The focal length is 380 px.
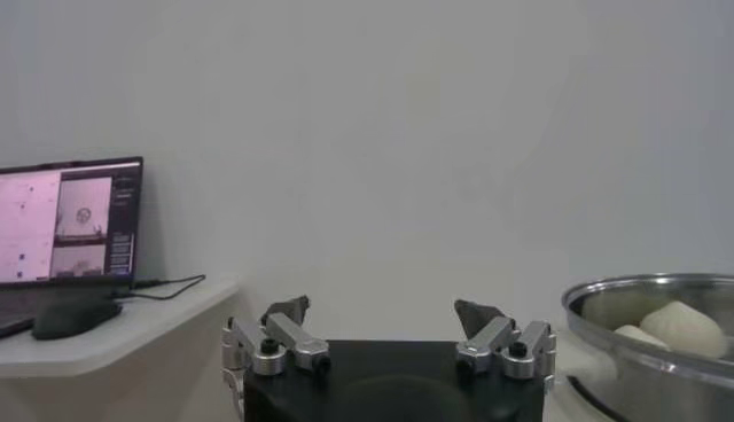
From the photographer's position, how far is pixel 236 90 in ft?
2.24

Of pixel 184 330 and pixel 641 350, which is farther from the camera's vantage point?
pixel 184 330

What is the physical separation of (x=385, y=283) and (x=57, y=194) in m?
0.63

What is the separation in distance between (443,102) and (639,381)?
486mm

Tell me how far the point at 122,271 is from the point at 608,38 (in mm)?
904

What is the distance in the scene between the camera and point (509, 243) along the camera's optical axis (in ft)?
2.10

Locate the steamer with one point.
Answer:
(654, 331)

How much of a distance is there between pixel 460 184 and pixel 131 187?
587 millimetres

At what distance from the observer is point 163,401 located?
28.88 inches

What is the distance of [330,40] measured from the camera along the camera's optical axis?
65.8 cm

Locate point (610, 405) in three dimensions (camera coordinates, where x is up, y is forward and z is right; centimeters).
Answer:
(-15.4, 29.9, 19.4)

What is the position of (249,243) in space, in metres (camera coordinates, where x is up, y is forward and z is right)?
(-0.057, 0.694, -0.220)

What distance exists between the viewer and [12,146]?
2.461 feet

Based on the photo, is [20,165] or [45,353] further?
[20,165]

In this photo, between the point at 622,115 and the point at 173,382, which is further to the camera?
the point at 173,382

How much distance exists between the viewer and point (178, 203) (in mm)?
708

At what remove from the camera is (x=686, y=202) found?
604 millimetres

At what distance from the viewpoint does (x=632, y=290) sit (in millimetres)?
440
